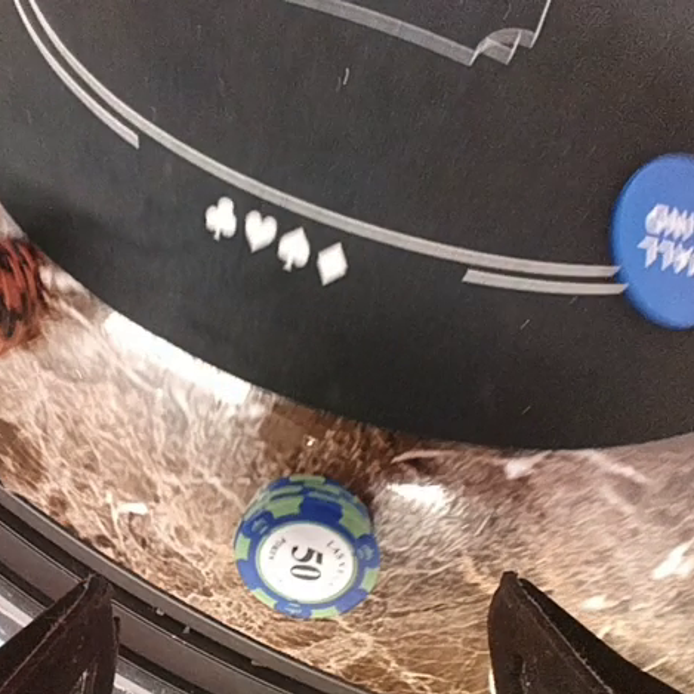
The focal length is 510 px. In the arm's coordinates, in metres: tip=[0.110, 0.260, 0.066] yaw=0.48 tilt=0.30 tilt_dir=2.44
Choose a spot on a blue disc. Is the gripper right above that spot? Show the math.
Blue disc: at (678, 230)
Going straight down, the gripper lands at: (319, 533)
Gap right in the image ≈ 0.101 m
Gap up in the image ≈ 0.082 m
Image right, in the arm's axes = (cos(yaw), sin(yaw)) = (cos(0.48), sin(0.48)) = (0.887, 0.462)
Image up, in the arm's axes = (-sin(yaw), cos(yaw)) = (-0.462, 0.887)
Move = gap right × image right + gap up × image up = 0.101 × (0.887, 0.462) + 0.082 × (-0.462, 0.887) = (0.052, 0.119) m
Goal = tip + move = (0.110, 0.260) + (0.052, 0.119) = (0.162, 0.379) m
Length of the move = √(0.052² + 0.119²) = 0.130 m
Lined up (within 0.02 m)? 0.130 ≥ 0.02, so no
